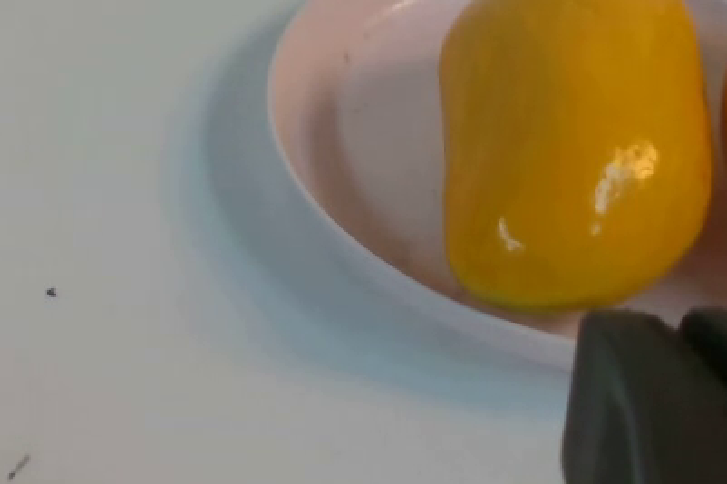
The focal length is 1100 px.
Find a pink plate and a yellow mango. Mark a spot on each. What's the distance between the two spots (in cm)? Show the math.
Pink plate: at (352, 100), depth ~ 33.9 cm
Yellow mango: at (579, 164), depth ~ 24.1 cm
Difference in the image plane ~ 4.4 cm
Depth difference = 33.9 - 24.1 = 9.8 cm
Distance = sqrt(difference in the image plane**2 + depth difference**2) = sqrt(4.4**2 + 9.8**2) = 10.7 cm
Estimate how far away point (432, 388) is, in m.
0.26
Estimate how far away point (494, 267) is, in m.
0.24
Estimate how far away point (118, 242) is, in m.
0.30
